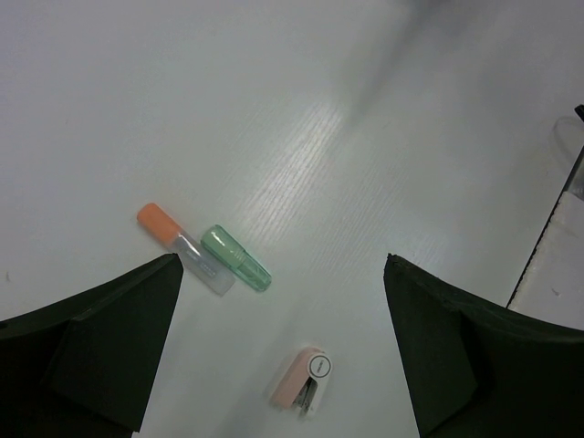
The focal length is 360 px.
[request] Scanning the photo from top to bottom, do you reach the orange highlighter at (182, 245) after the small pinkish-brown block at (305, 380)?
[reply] no
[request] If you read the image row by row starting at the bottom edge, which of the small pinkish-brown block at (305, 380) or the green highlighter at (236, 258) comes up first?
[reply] the small pinkish-brown block
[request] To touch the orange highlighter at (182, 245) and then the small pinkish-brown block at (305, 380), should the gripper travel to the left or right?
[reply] right
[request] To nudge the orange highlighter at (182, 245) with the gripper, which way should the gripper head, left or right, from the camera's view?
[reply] left
